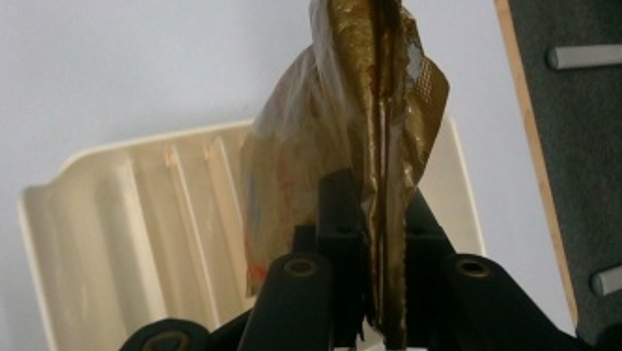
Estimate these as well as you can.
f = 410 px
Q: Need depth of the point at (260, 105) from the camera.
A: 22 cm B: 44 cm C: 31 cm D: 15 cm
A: C
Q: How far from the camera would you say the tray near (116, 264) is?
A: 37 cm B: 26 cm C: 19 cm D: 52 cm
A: B
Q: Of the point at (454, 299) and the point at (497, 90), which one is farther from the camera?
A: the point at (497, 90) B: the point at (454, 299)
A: A
